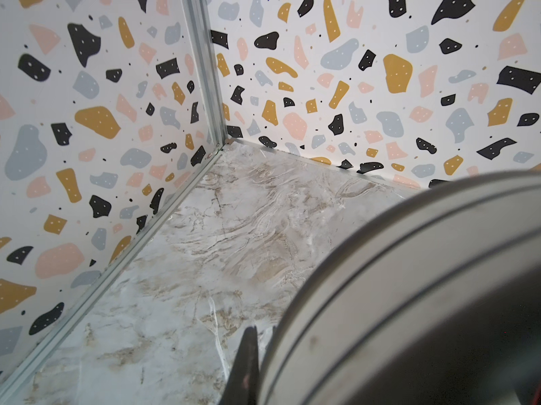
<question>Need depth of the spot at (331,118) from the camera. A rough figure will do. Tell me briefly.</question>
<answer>Approximately 48 centimeters.</answer>
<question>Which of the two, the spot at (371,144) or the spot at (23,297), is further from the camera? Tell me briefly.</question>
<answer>I think the spot at (371,144).</answer>
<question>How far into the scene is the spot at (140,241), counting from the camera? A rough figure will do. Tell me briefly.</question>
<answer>That's 42 centimeters.</answer>
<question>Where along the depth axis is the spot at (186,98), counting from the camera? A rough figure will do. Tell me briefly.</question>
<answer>Roughly 49 centimeters.</answer>
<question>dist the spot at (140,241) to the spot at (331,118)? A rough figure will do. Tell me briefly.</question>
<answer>It's about 44 centimeters.</answer>
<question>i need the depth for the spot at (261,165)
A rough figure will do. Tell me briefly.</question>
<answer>The depth is 52 centimeters.</answer>
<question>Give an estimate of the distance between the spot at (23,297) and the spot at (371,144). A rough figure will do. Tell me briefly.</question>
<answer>63 centimeters</answer>
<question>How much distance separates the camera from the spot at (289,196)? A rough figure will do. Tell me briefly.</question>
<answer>I'd say 46 centimeters.</answer>
